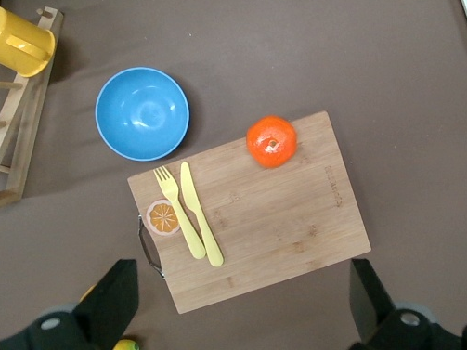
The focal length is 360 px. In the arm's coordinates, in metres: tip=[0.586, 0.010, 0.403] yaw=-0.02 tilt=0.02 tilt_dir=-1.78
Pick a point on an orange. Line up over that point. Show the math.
Orange: at (271, 138)
Where the gripper would land: (261, 150)
Gap right in the picture ≈ 0.015 m
Gap up in the picture ≈ 0.016 m
Picture right, in the arm's axes = (cos(yaw), sin(yaw)) = (cos(-0.02), sin(-0.02)) = (1.000, -0.020)
Picture up, in the arm's axes = (-sin(yaw), cos(yaw)) = (0.020, 1.000)
Move = gap right × picture right + gap up × picture up = 0.015 × (1.000, -0.020) + 0.016 × (0.020, 1.000) = (0.015, 0.016) m
New position = tip + move = (0.586, 0.010) + (0.015, 0.016) = (0.601, 0.026) m
Distance to move = √(0.015² + 0.016²) = 0.022 m
Lined up before the move (within 0.02 m)? 0.022 ≥ 0.02, so no
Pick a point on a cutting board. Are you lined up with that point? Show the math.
Cutting board: at (284, 222)
Where the gripper would land: (261, 150)
Gap right in the picture ≈ 0.033 m
Gap up in the picture ≈ -0.123 m
Picture right, in the arm's axes = (cos(yaw), sin(yaw)) = (cos(-0.02), sin(-0.02)) = (1.000, -0.020)
Picture up, in the arm's axes = (-sin(yaw), cos(yaw)) = (0.020, 1.000)
Move = gap right × picture right + gap up × picture up = 0.033 × (1.000, -0.020) + (-0.123) × (0.020, 1.000) = (0.031, -0.124) m
New position = tip + move = (0.586, 0.010) + (0.031, -0.124) = (0.617, -0.114) m
Distance to move = √(0.031² + (-0.124)²) = 0.128 m
Lined up (within 0.02 m)? 0.128 ≥ 0.02, so no
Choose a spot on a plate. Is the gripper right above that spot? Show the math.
Plate: at (141, 106)
Where the gripper would land: (261, 150)
Gap right in the picture ≈ -0.182 m
Gap up in the picture ≈ 0.063 m
Picture right, in the arm's axes = (cos(yaw), sin(yaw)) = (cos(-0.02), sin(-0.02)) = (1.000, -0.020)
Picture up, in the arm's axes = (-sin(yaw), cos(yaw)) = (0.020, 1.000)
Move = gap right × picture right + gap up × picture up = -0.182 × (1.000, -0.020) + 0.063 × (0.020, 1.000) = (-0.181, 0.067) m
New position = tip + move = (0.586, 0.010) + (-0.181, 0.067) = (0.405, 0.077) m
Distance to move = √((-0.181)² + 0.067²) = 0.193 m
Lined up (within 0.02 m)? 0.193 ≥ 0.02, so no
